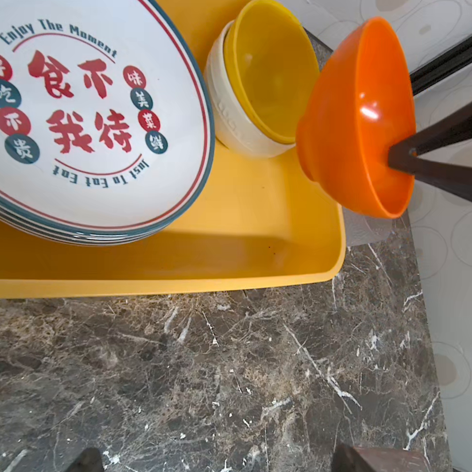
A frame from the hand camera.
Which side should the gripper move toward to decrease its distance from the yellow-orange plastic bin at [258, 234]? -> right
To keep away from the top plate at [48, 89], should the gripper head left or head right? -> right
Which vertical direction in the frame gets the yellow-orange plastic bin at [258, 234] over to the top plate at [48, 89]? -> up
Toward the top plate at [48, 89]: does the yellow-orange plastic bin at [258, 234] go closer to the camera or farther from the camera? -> closer
